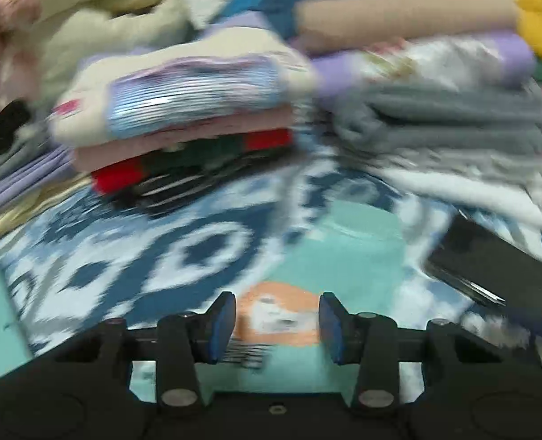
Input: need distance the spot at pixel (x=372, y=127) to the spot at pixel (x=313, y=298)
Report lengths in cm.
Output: 16.0 centimetres.
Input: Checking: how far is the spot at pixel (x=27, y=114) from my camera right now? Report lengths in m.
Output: 0.285 metres.
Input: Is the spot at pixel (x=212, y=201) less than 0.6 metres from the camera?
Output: Yes.
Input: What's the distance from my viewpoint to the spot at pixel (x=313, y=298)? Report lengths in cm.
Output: 19.5 centimetres.
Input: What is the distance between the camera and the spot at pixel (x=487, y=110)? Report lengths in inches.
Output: 9.3 inches.
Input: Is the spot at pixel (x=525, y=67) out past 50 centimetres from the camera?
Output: No.
